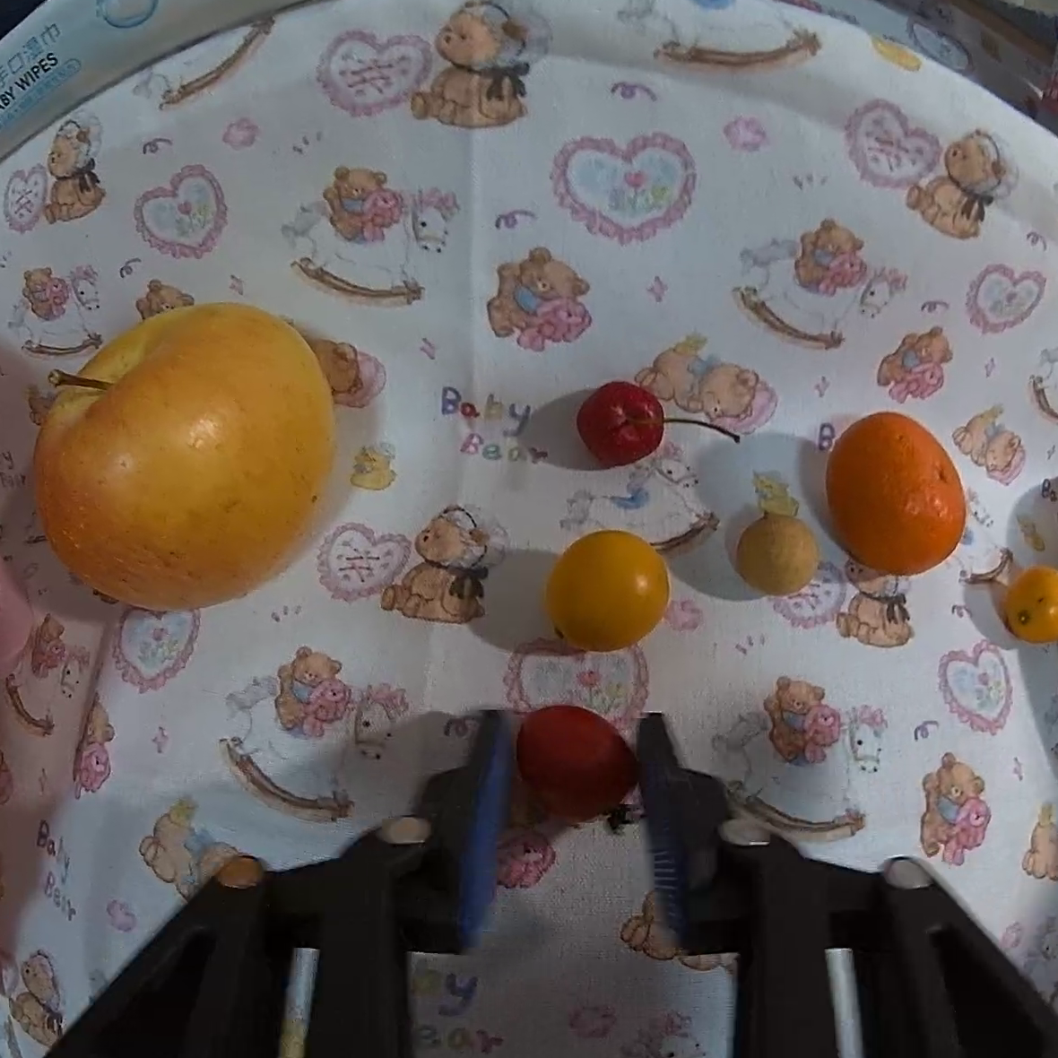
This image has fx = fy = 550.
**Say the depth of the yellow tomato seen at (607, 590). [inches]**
~5.0 in

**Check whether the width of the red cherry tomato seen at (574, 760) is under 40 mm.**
Yes

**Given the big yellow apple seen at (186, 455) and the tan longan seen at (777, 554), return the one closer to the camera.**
The big yellow apple

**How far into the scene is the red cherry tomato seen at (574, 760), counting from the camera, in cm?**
~11.1 cm

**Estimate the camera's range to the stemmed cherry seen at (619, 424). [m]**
~0.157 m

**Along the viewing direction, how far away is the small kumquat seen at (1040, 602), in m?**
~0.135 m

